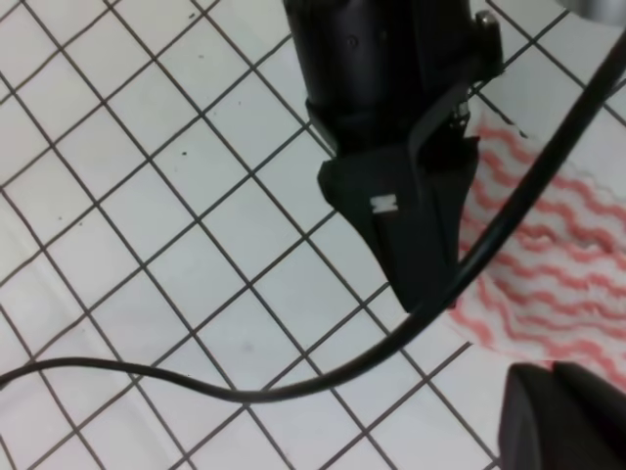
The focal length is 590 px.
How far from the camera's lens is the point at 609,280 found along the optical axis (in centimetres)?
28.0

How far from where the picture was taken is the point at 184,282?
32.5 cm

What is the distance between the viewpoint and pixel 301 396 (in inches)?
11.88

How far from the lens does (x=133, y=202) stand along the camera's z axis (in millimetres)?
339

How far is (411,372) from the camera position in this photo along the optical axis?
295 mm

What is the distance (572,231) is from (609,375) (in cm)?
6.9

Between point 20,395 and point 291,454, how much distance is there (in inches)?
6.06

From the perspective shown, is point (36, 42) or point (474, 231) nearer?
point (474, 231)

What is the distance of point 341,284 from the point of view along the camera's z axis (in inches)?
12.24

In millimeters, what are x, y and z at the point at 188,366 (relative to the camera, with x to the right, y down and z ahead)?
(-60, 60, 315)

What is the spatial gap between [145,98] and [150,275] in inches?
4.15

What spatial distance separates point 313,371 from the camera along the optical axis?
0.998 ft

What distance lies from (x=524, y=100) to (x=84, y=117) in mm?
248

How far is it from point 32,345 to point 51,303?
0.025 m

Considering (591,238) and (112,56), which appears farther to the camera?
(112,56)

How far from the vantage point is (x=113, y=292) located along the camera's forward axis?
331mm

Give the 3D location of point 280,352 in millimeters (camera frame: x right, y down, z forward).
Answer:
(-12, 52, 309)

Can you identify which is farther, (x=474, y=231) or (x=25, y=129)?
(x=25, y=129)

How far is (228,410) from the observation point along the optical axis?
1.008 feet

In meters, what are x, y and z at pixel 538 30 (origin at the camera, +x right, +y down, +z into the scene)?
(0.126, -0.118, 0.320)

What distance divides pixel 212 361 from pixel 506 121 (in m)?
0.199
